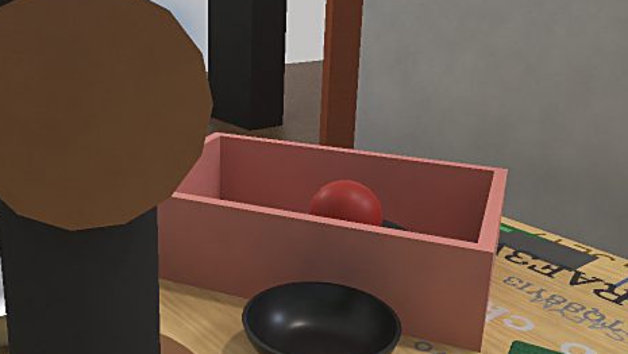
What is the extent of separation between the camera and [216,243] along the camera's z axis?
1.679 ft

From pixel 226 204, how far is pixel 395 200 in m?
0.21

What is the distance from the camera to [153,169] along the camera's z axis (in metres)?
0.27

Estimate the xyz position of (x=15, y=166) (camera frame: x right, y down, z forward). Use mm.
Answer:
(-115, -4, 241)

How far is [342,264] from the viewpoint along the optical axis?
48.3 cm

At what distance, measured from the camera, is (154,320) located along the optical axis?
1.075 feet

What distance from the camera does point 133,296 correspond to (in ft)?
1.00

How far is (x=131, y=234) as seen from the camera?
0.969ft

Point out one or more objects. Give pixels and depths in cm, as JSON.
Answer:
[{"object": "bowl", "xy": [320, 330], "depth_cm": 47.3}]

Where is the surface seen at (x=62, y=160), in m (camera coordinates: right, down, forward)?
(-0.099, -0.006, 0.249)

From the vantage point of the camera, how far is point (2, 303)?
47.6 centimetres

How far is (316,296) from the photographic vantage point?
485 millimetres
